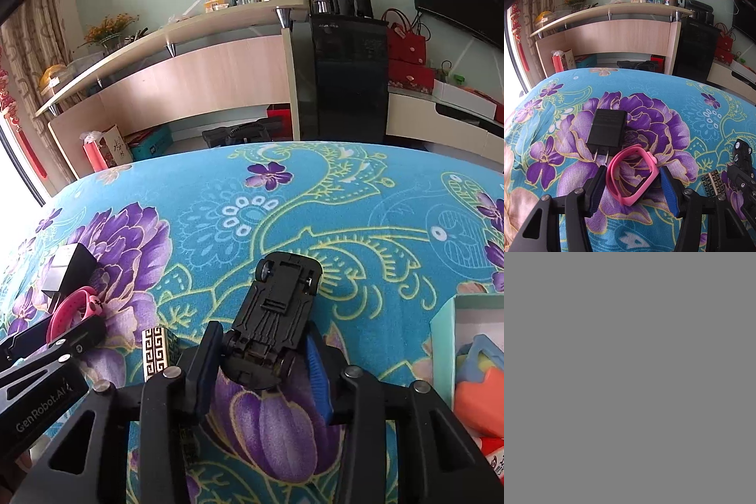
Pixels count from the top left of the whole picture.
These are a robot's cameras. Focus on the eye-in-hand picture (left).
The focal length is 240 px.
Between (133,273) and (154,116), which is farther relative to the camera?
(154,116)

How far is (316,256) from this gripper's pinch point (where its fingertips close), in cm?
6.1

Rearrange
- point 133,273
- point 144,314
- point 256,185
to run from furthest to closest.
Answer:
point 256,185, point 133,273, point 144,314

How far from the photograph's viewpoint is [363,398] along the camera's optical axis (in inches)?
2.28

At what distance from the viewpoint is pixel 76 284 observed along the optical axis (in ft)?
0.547

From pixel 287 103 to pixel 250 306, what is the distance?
131.0 centimetres

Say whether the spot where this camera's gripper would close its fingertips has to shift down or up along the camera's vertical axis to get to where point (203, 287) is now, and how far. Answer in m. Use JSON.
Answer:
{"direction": "up", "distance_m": 0.021}

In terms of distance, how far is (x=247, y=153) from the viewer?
0.813 ft

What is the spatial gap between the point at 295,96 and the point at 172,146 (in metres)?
1.063

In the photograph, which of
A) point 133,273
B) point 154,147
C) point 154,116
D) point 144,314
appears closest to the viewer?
point 144,314

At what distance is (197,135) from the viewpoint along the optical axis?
147.0cm

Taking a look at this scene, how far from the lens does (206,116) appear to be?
135.5cm

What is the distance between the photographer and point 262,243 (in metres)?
0.165

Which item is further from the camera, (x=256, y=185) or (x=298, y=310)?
(x=256, y=185)

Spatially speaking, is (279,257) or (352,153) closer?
(279,257)

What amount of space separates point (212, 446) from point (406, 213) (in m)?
0.207

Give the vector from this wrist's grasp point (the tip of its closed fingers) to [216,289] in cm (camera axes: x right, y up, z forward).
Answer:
(-2.8, 2.1, 2.3)

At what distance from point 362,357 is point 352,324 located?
0.020m

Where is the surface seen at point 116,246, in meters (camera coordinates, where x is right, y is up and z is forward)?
(-0.129, 0.007, 0.200)

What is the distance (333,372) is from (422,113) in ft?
4.179

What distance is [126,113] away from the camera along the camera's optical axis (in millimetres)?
1185

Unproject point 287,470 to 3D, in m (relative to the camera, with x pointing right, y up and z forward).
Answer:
(0.016, -0.104, 0.077)

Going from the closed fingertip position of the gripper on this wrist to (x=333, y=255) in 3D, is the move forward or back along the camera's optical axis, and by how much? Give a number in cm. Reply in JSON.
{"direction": "forward", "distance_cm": 2.3}

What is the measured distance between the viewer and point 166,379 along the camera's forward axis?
0.070 metres

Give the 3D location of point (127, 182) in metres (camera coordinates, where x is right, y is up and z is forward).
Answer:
(-0.168, 0.095, 0.281)

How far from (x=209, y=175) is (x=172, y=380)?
207mm

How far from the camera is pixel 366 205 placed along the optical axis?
17.1 cm
